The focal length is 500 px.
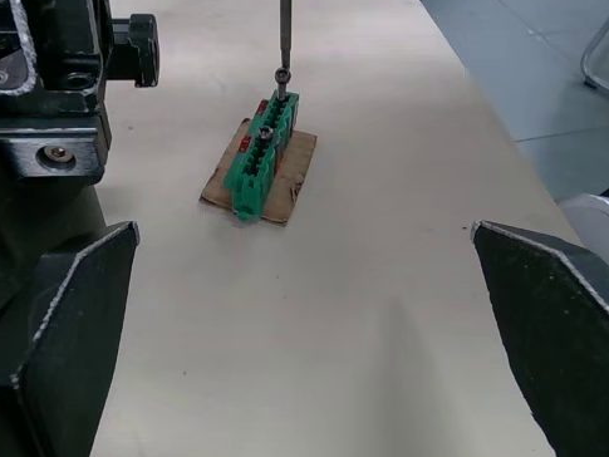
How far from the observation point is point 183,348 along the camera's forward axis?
12.2 centimetres

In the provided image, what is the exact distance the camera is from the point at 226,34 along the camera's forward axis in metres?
0.208

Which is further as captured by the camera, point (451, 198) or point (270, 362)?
point (451, 198)

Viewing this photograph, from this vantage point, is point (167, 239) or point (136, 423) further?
point (167, 239)

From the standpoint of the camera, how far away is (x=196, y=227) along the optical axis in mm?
145

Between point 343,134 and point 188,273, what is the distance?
0.250 ft

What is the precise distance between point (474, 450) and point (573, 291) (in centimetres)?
5.8

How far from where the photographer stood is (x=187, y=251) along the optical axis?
14.0cm

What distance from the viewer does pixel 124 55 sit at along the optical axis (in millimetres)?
96

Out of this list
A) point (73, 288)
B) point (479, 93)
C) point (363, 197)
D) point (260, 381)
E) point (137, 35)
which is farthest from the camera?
point (479, 93)

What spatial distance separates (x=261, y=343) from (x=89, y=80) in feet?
0.245

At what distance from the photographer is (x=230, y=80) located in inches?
7.41

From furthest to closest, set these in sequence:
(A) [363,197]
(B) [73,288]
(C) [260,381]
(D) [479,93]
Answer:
(D) [479,93] > (A) [363,197] > (C) [260,381] > (B) [73,288]

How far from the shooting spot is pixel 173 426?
0.111 m

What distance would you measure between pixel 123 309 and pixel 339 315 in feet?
0.190

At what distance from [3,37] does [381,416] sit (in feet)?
0.377

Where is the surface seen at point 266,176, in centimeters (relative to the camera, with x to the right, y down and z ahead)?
(-1.1, -1.5, 14.4)

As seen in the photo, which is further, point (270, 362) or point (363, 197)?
point (363, 197)

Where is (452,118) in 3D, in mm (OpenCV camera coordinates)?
(55, -41, 188)

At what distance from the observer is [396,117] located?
0.609ft

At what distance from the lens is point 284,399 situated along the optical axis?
0.385 feet

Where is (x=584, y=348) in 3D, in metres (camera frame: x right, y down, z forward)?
(0.039, 0.017, 0.072)

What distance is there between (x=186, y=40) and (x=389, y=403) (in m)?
0.161
